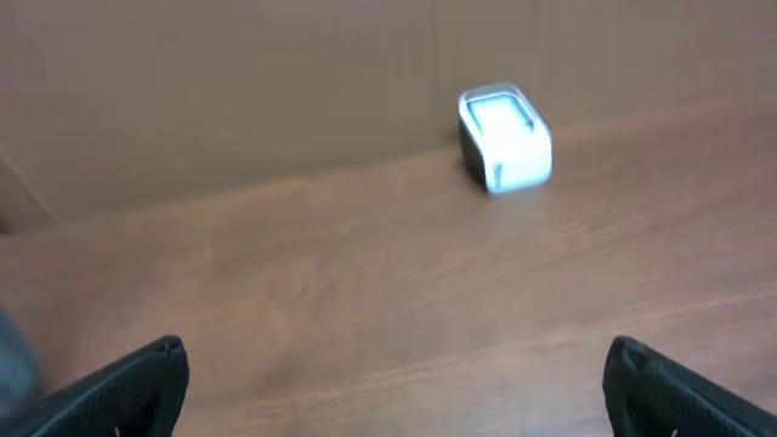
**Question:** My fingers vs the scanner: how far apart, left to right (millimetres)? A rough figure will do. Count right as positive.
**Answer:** +145

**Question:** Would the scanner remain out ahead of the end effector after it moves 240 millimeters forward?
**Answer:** yep

